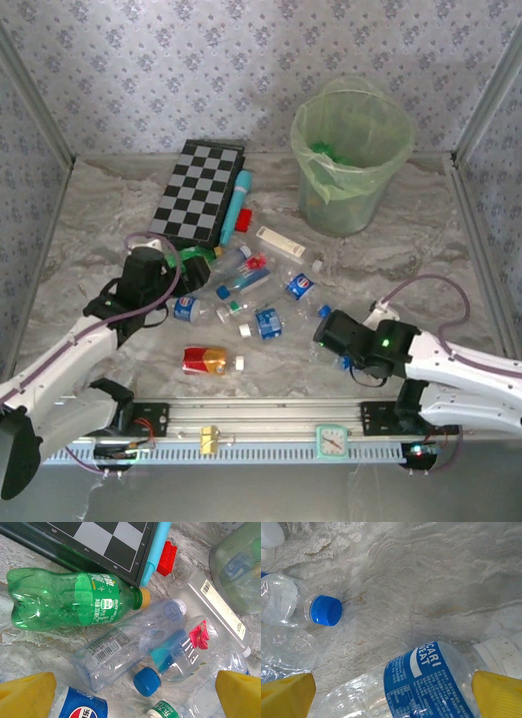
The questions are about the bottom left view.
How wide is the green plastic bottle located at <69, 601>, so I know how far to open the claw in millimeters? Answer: That'd be about 56 millimeters.
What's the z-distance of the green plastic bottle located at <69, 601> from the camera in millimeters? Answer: It's 150 millimeters away.
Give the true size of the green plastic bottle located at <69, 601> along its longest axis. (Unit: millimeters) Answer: Approximately 153 millimeters.
